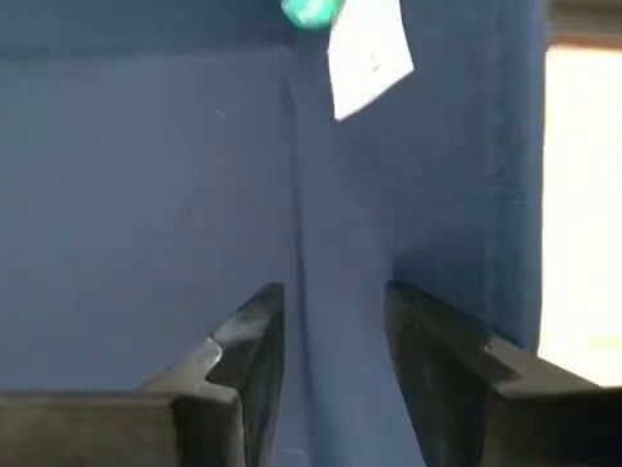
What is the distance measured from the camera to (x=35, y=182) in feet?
0.567

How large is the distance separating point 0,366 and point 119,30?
0.511 feet

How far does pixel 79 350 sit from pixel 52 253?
45 millimetres

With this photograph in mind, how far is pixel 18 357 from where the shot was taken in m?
0.181

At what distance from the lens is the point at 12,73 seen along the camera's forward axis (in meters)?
0.167

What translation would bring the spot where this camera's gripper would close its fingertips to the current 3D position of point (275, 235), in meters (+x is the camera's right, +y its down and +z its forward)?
(-0.022, -0.018, 0.071)

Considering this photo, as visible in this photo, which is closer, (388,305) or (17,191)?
(388,305)

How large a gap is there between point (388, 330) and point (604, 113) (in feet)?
0.586

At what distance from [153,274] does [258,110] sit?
84 millimetres

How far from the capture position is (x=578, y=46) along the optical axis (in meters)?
0.199

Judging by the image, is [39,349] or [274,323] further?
[39,349]

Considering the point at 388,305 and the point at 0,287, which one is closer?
the point at 388,305

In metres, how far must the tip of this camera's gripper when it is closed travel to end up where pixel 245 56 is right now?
0.115

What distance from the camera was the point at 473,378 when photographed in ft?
0.211

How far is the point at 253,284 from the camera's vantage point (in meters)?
0.184

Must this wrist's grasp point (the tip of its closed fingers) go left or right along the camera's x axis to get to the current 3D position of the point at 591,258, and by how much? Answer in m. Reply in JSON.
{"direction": "right", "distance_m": 0.134}

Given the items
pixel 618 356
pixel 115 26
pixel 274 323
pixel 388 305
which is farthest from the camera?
pixel 618 356

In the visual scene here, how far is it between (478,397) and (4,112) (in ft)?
0.659

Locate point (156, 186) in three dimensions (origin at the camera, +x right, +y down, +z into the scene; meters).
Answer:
(-0.066, -0.020, 0.176)

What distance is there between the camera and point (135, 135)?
0.173 m

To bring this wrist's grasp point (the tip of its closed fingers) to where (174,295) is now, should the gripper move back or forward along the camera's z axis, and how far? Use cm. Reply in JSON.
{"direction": "forward", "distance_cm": 7.3}

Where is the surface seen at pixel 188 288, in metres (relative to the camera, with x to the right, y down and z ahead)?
(-0.054, 0.024, 0.183)

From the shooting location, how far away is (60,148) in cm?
17.2

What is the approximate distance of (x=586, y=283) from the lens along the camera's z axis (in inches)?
8.42

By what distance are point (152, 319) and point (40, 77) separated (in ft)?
0.367

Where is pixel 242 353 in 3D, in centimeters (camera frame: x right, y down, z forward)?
(-1.1, 1.9, 6.7)

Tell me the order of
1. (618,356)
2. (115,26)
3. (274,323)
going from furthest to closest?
(618,356)
(115,26)
(274,323)
